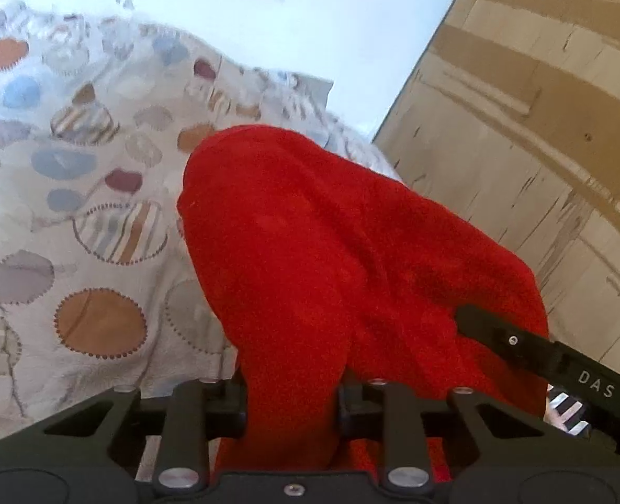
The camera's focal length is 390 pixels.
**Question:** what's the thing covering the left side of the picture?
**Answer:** It's a pale bedcover or sheet printed with colourful round shapes.

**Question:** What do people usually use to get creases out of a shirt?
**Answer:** An iron

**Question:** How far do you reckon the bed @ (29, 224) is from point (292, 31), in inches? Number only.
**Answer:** 48.9

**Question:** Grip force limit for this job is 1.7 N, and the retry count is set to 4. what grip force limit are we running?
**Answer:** The grip force limit is 1.7 N.

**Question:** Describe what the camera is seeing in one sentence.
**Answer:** A gripper is holding up a piece of red fabric in front of a pale patterned bedcover, with a wooden surface on the right.

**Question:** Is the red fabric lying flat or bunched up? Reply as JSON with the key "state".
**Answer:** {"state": "bunched up"}

